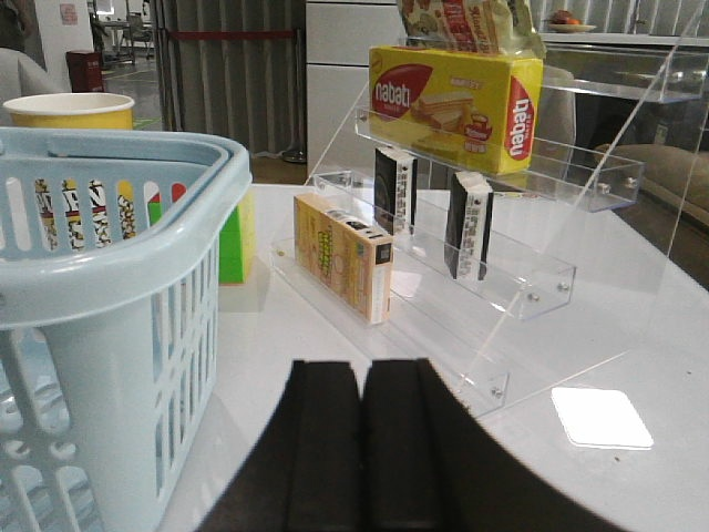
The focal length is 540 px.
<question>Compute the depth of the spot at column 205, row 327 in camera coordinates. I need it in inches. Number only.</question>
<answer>13.9</answer>
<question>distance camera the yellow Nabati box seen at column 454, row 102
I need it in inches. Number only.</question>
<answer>18.7</answer>
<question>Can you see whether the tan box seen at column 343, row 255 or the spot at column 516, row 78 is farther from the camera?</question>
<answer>tan box seen at column 343, row 255</answer>
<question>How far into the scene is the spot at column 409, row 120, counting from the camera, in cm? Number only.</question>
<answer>53.2</answer>
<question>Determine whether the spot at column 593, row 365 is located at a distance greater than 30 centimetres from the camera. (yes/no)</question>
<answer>yes</answer>
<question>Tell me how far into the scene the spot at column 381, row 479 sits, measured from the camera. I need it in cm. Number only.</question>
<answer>8.2</answer>
